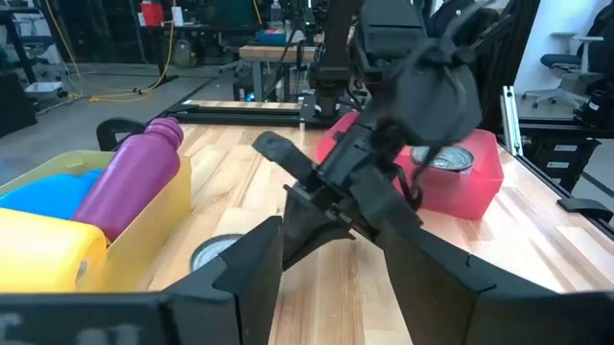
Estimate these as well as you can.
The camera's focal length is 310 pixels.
If I tell someone to run a cable straight from the camera to one object, which needs more cable, the yellow bottle at pixel 52,248 or the blue bottle at pixel 50,197?
the blue bottle
Does the blue bottle at pixel 50,197 fall short of being as far from the camera as the yellow bottle at pixel 52,248?
no
